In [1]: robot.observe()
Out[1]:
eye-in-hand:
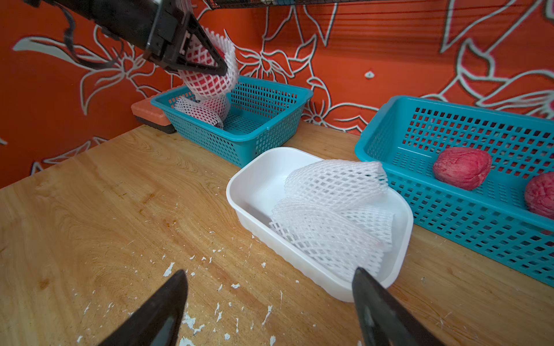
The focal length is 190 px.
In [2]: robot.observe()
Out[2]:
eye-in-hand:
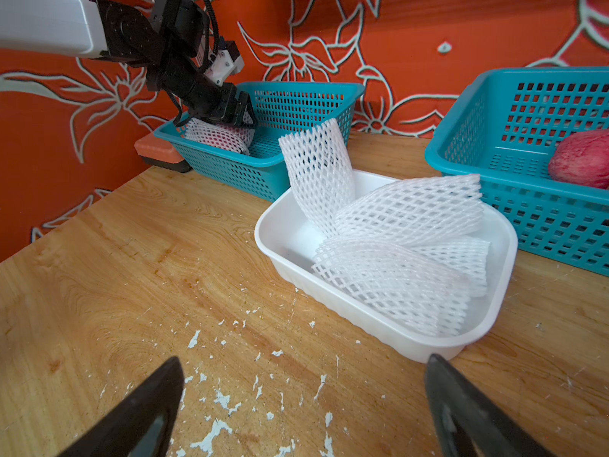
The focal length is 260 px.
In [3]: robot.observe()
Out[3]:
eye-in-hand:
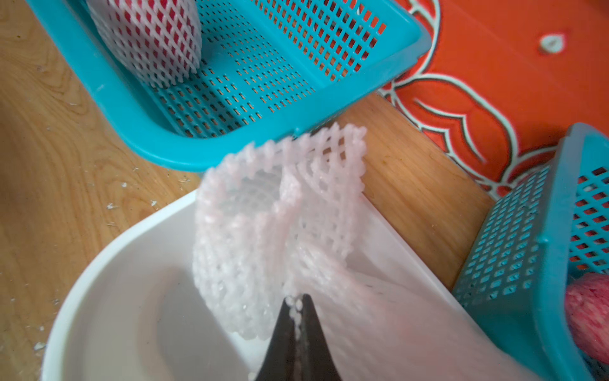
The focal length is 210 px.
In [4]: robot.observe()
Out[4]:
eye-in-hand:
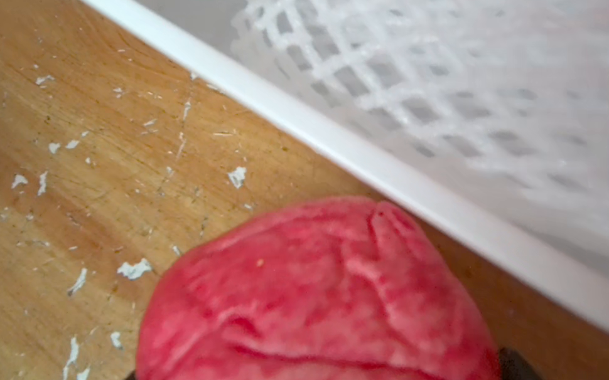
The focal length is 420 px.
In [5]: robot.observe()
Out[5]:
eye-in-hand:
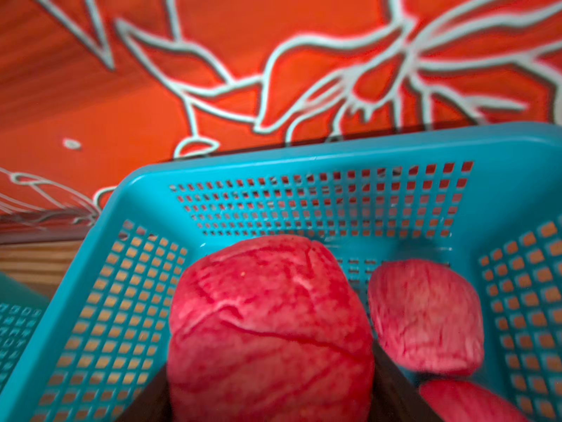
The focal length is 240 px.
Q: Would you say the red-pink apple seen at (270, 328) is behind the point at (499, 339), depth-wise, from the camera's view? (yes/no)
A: no
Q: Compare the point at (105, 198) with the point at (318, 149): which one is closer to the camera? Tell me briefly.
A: Looks like the point at (318, 149).
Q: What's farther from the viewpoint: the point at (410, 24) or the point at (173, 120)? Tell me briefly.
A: I'd go with the point at (173, 120).
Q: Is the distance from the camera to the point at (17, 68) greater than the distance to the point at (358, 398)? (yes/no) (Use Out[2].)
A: yes
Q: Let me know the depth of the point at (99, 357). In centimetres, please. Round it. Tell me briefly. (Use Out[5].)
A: About 20 cm from the camera.
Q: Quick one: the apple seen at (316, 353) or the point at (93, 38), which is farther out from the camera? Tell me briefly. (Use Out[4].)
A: I think the point at (93, 38).
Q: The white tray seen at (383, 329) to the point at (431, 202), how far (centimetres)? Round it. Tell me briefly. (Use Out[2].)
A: Somewhere around 12 cm.
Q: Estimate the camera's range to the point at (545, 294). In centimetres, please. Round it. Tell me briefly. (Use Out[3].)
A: About 10 cm.
